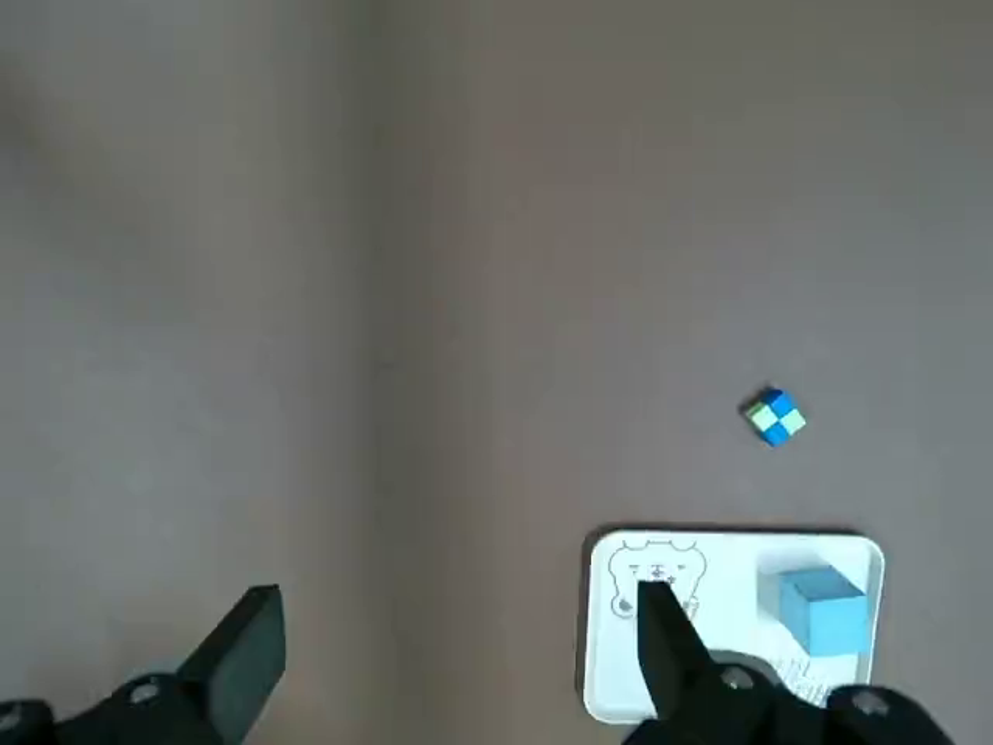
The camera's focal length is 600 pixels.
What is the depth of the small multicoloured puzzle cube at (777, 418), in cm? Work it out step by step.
True size ~ 4.8 cm
Edge pixels: (759, 397), (792, 435)
Size in pixels = sqrt((792 - 759)**2 + (435 - 397)**2) = 50 px
Distance = focal length * true size / size in pixels = 600 * 4.8 / 50 = 57.6 cm
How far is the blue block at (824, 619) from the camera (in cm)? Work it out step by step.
True size ~ 8.6 cm
Edge pixels: (824, 567), (824, 655)
Size in pixels = 655 - 567 = 88 px
Distance = focal length * true size / size in pixels = 600 * 8.6 / 88 = 58.6 cm
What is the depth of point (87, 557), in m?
0.63
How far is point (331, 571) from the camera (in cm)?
63.3
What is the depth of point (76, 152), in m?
0.57
